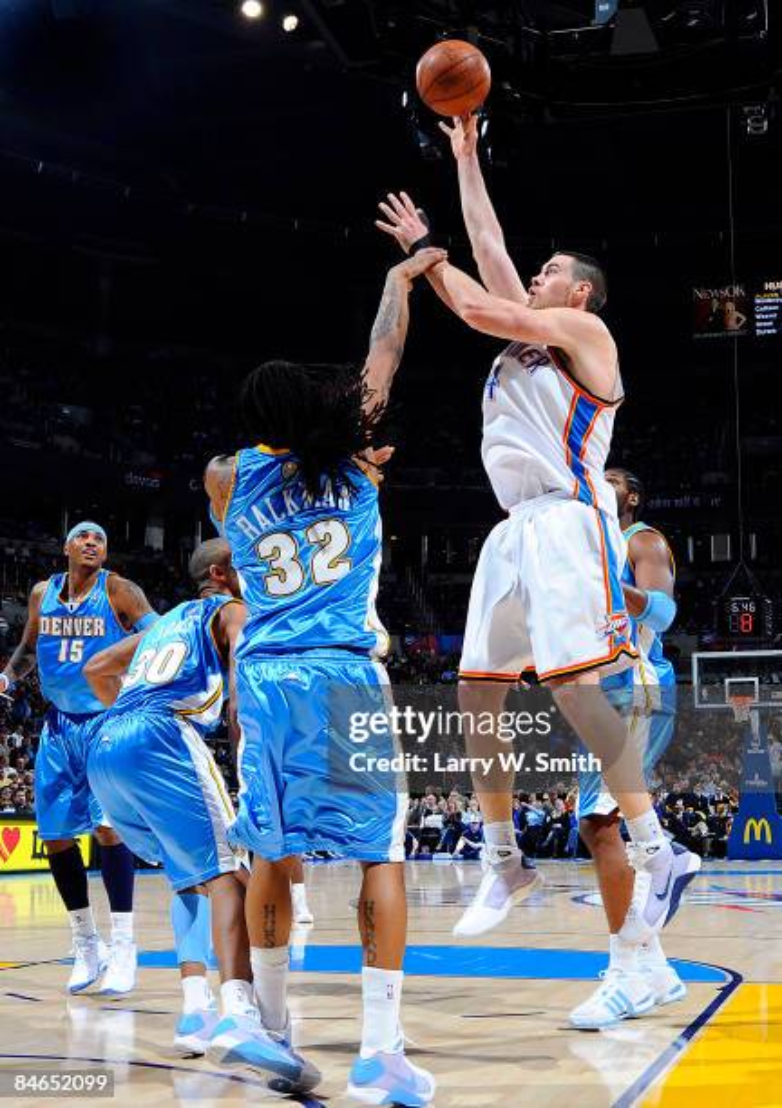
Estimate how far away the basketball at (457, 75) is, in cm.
489.5
